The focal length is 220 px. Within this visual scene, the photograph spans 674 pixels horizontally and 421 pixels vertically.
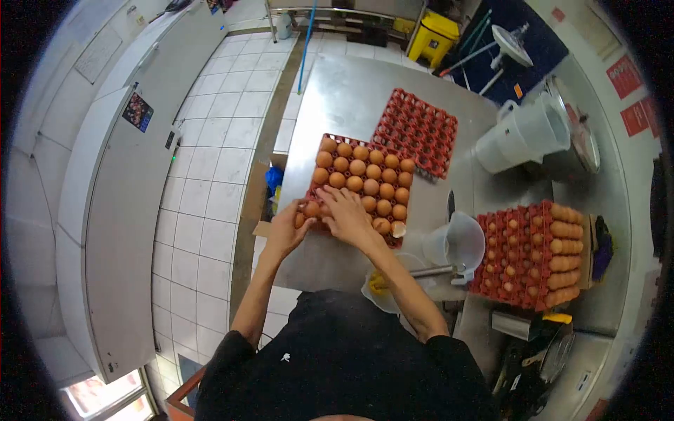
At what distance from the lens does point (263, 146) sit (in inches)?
59.37

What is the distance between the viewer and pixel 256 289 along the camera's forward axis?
0.384m

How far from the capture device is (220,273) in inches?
53.38

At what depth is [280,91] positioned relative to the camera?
1.618m

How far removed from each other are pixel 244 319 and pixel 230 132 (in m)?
1.558

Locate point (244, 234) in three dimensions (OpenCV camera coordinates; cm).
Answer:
(-59.6, 15.9, 128.2)

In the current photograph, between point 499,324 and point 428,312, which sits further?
point 499,324

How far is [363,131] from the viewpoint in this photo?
0.736 m

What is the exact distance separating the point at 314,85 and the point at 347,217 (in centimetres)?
61.2

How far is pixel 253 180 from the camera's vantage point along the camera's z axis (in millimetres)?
1303

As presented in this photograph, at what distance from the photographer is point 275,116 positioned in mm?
1566

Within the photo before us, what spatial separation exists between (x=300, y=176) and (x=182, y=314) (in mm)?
1629

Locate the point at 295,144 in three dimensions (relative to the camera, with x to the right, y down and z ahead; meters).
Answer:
(-0.143, -0.219, 0.702)

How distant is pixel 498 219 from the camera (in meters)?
0.551

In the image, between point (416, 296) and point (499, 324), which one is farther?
point (499, 324)

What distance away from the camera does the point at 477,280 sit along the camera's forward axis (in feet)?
2.031

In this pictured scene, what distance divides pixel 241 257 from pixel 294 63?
70.85 inches

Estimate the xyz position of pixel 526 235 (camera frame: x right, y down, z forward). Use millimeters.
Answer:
(518, 72, 422)

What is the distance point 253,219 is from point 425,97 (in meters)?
1.786

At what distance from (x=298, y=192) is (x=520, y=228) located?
2.252 ft
